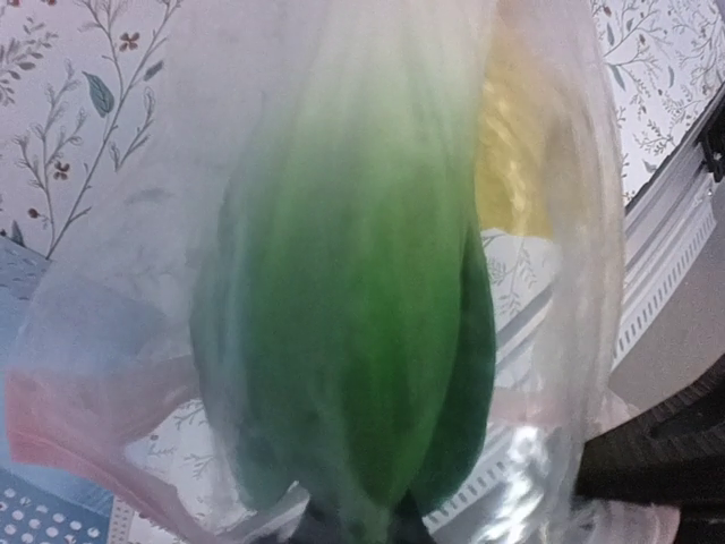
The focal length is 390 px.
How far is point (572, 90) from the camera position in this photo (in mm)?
250

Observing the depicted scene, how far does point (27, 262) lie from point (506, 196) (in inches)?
12.46

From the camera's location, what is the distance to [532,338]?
273mm

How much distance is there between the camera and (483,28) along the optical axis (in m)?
0.223

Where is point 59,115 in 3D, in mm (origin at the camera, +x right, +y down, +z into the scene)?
(-181, -92, 172)

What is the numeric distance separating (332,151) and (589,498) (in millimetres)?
194

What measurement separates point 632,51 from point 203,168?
1.264ft

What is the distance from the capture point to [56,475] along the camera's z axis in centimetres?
20.1

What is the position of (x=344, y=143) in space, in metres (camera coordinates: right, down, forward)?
(-0.008, -0.068, 0.205)

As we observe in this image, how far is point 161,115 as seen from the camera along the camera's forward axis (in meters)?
0.190

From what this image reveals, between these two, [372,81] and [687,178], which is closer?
[372,81]

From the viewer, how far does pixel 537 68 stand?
238 millimetres

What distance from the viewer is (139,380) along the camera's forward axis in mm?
208

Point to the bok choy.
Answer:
[351,329]

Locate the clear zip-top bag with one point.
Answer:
(566, 227)

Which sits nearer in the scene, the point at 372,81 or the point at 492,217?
the point at 372,81

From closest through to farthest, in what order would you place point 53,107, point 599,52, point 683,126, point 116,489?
1. point 53,107
2. point 116,489
3. point 599,52
4. point 683,126

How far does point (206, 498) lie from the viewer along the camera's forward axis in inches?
9.00

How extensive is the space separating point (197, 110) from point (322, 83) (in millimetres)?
73
